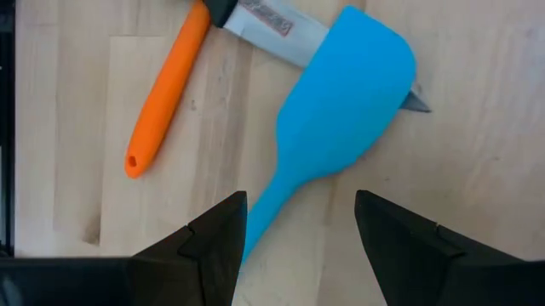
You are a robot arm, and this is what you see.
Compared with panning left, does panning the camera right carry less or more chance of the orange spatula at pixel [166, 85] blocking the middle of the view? Less
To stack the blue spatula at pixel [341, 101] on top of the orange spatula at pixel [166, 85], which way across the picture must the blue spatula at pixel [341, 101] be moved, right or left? Left
